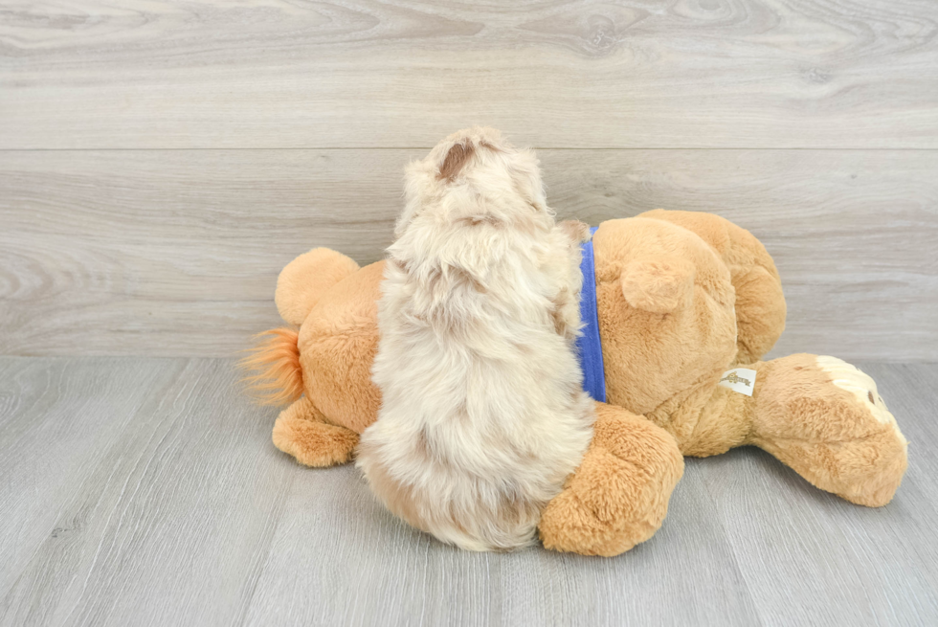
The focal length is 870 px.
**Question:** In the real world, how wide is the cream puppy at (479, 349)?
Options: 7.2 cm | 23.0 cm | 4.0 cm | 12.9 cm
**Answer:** 12.9 cm

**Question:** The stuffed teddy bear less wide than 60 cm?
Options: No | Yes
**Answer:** Yes

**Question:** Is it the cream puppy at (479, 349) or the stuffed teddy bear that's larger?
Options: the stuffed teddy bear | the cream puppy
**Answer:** the stuffed teddy bear

